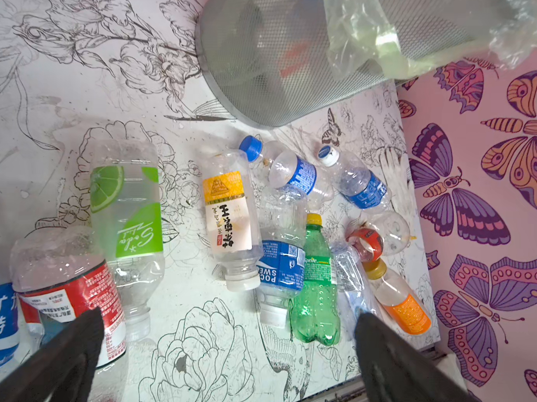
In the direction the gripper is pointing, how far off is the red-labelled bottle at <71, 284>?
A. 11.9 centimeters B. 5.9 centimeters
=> B
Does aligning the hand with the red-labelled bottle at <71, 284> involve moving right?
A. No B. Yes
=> A
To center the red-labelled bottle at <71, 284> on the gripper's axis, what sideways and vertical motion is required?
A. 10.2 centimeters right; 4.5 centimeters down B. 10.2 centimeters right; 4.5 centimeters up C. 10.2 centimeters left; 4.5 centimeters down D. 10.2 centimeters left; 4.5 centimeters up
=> C
